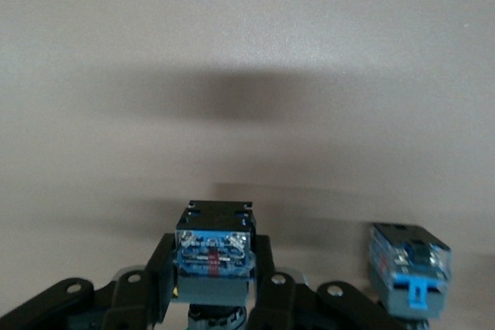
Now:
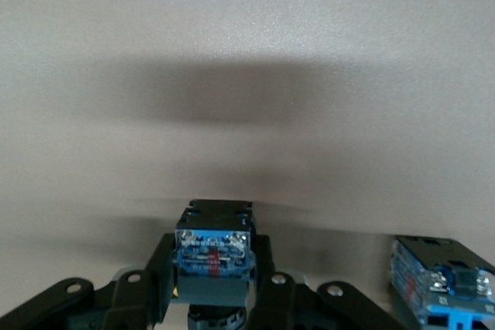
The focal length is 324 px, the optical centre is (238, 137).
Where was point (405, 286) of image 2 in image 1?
[379, 262]
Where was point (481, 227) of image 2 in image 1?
[441, 216]
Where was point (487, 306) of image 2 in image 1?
[438, 274]
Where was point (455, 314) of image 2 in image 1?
[414, 281]
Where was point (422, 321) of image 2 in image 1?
[390, 286]
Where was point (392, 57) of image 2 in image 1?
[368, 77]
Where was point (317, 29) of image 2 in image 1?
[308, 54]
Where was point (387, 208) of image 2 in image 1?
[365, 200]
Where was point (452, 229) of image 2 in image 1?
[418, 217]
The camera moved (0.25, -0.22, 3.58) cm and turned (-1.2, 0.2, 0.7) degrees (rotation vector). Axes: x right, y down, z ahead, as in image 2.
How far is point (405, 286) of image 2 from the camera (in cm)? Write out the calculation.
Same point in image 1: (379, 262)
Lens distortion: small
Corrected for the turn = (379, 262) rotated by (1.2, -0.2, -0.7) degrees = (378, 252)
Disparity in y = 252 − 286 = -34 px
Pixels from centre = 252 − 137 = 115 px
Depth = (focal length × move down − pixels from centre × move ahead) ÷ disparity = (324 × (-0.22) − 115 × 3.58) ÷ (-34) = (-71.28 − 411.7) ÷ (-34) = -482.98 ÷ (-34) = 14.2 cm
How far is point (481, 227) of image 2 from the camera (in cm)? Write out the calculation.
Same point in image 1: (441, 216)
Lens distortion: small
Corrected for the turn = (441, 216) rotated by (1.2, -0.2, -0.7) degrees = (439, 206)
Disparity in x = 439 − 481 = -42 px
Pixels from centre = 439 − 238 = 201 px
Depth = (focal length × move right − pixels from centre × move ahead) ÷ disparity = (324 × 0.25 − 201 × 3.58) ÷ (-42) = (81 − 719.58) ÷ (-42) = -638.58 ÷ (-42) = 15.2 cm
